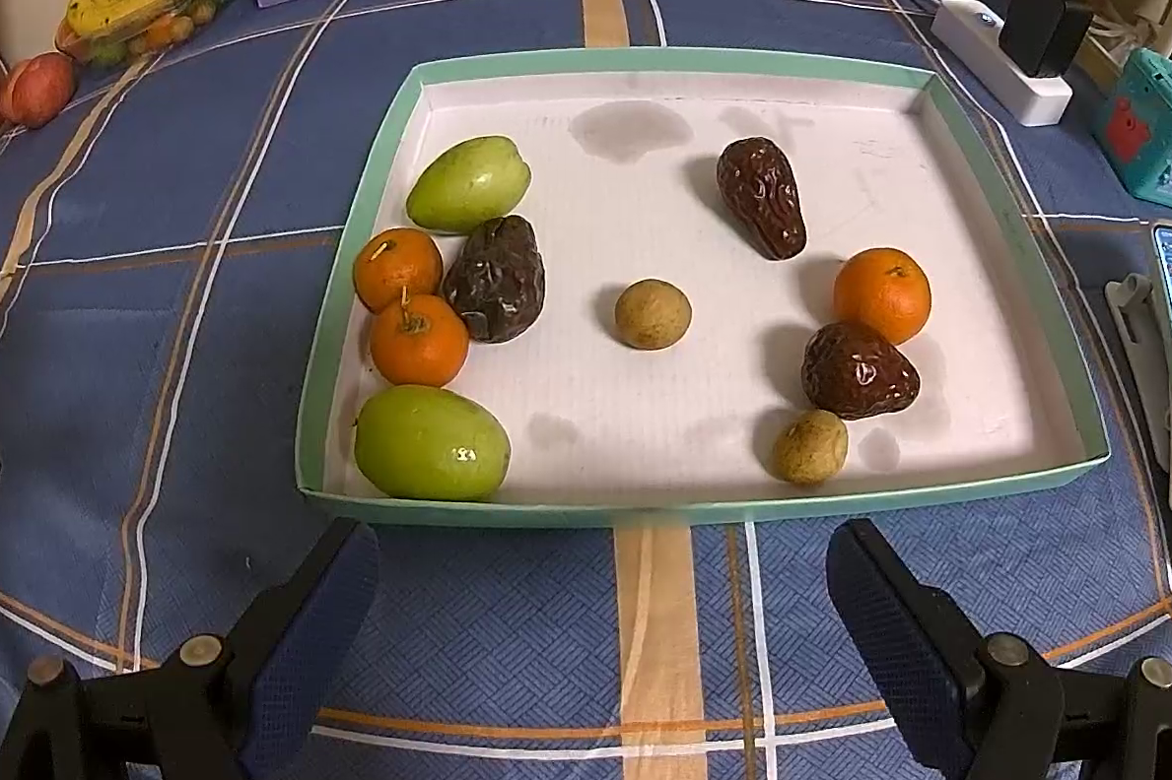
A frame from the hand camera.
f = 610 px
Operator: Trading the positions of the dark date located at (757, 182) and the green fruit located at (423, 445), which of them, the dark date or the green fruit located at (423, 445), moves to the left?
Robot: the dark date
Operator: Which word should not go in the gap of 'in real life, the dark date is ___ than the tray located at (620, 134)', bigger or smaller?
Robot: bigger
Operator: In Hebrew reading order, which of the wrinkled brown fruit located at (856, 373) or the green fruit located at (423, 445) would be read first?
Robot: the wrinkled brown fruit
Operator: Would it be wrong to call the tray located at (620, 134) the smaller one compared with the dark date?
Robot: yes
